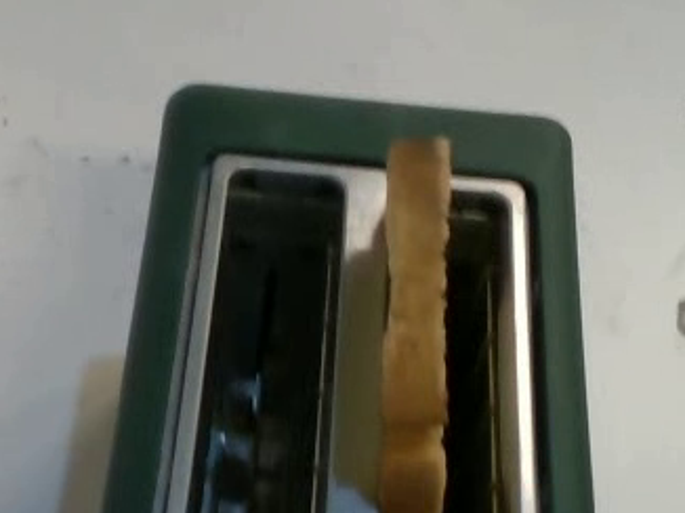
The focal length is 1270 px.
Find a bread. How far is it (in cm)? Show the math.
Pixel: (412, 484)
Edges: (384, 360), (445, 360)
Size in pixels = 445 - 384 = 61 px
Real size ≈ 1.4 cm
Distance = focal length * real size / size in pixels = 1270 * 1.4 / 61 = 29.1 cm
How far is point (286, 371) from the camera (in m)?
0.432
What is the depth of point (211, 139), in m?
0.381
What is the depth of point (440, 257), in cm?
29.6
